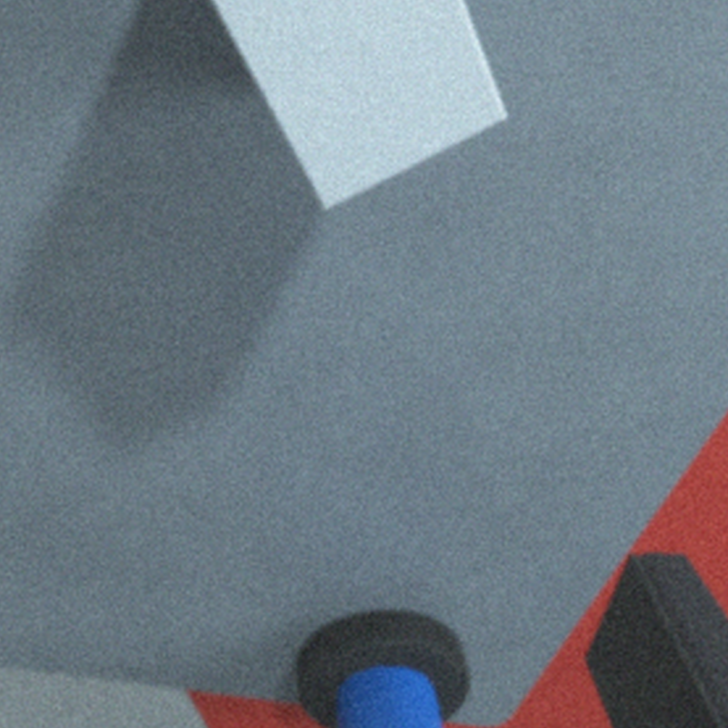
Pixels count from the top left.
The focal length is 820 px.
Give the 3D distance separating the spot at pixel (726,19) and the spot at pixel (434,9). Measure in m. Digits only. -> 0.15
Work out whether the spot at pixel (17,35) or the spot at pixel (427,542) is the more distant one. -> spot at pixel (427,542)
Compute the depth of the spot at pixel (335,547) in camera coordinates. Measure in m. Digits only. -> 0.40
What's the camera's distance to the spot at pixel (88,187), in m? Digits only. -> 0.28
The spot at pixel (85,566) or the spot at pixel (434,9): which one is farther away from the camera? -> spot at pixel (85,566)
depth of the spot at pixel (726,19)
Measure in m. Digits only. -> 0.28
